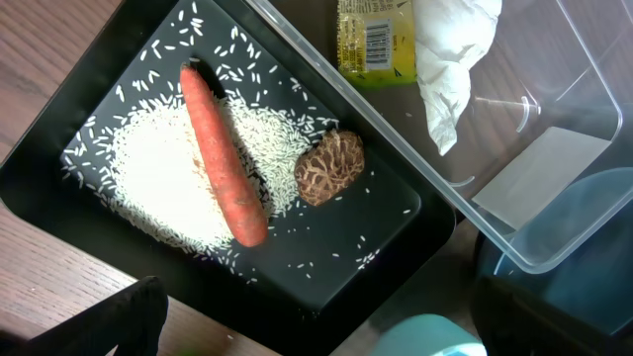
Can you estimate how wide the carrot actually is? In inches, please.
The carrot is approximately 0.9in in width.
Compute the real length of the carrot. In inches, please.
At full length, the carrot measures close to 5.2in.
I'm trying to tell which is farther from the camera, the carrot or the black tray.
Between the black tray and the carrot, the one that lies farther from the camera is the black tray.
